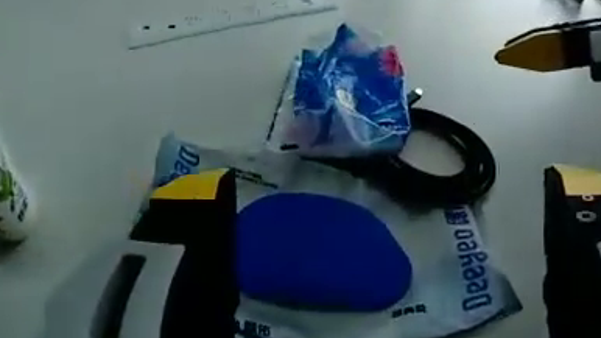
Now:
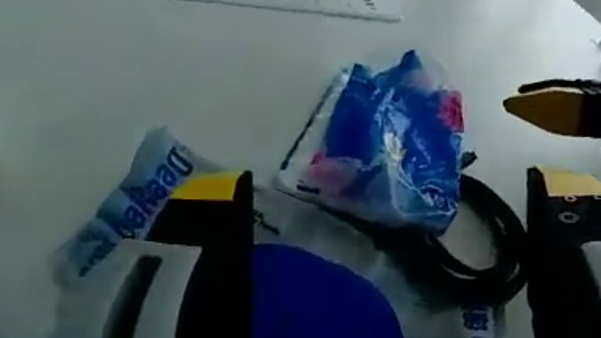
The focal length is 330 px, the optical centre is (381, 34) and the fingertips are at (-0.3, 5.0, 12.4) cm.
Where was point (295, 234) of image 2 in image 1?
[287, 183]
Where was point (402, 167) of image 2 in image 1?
[357, 111]
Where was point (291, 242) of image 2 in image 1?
[285, 189]
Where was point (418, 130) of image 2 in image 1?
[364, 82]
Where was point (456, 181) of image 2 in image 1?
[405, 111]
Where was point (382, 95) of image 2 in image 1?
[326, 65]
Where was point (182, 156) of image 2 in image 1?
[190, 151]
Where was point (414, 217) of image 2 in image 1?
[374, 143]
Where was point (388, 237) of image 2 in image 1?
[362, 167]
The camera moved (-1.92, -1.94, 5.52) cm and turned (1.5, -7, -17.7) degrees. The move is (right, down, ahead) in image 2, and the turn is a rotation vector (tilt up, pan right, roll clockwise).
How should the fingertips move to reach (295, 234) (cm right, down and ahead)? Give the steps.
Same point in image 1: (287, 183)
Lens distortion: too large to triangulate
Estimated depth ≈ 13.9 cm
Right of the camera ≈ -4.3 cm
Down from the camera ≈ 10.0 cm
From the fingertips = (right, down, depth) - fingertips = (-4.3, 10.0, 13.9) - (-0.3, 5.0, 12.4) = (-4.0, 5.0, 1.5) cm
Between the fingers? no
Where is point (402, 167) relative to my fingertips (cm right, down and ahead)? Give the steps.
Same point in image 1: (357, 111)
Lens distortion: too large to triangulate
Estimated depth ≈ 18.6 cm
Right of the camera ≈ 1.3 cm
Down from the camera ≈ 7.9 cm
From the fingertips = (right, down, depth) - fingertips = (1.3, 7.9, 18.6) - (-0.3, 5.0, 12.4) = (1.6, 2.9, 6.2) cm
Between the fingers? no
